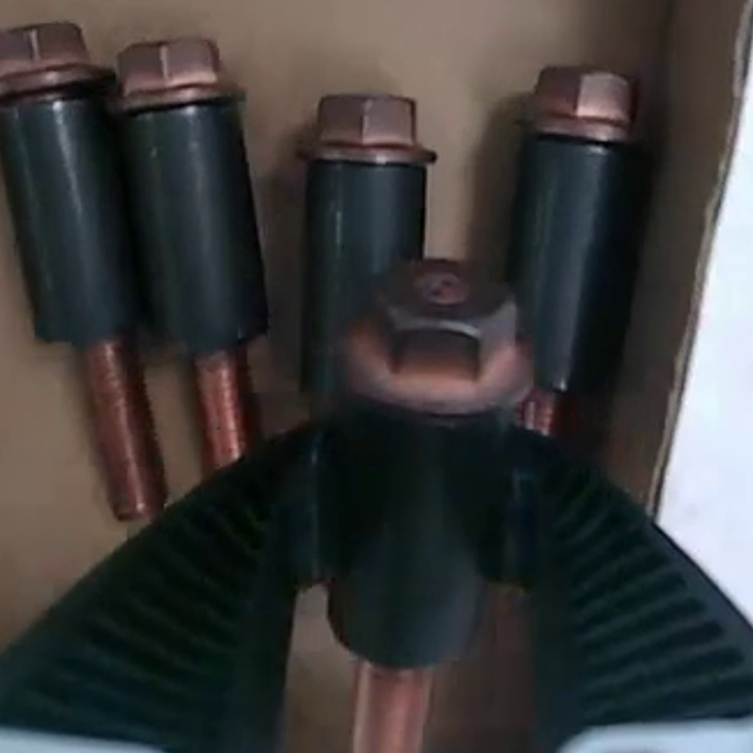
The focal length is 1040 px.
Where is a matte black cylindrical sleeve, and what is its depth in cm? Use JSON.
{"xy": [56, 144], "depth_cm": 15.2}
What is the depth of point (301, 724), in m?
0.167
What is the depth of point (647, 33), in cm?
16.2
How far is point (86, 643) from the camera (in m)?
0.089
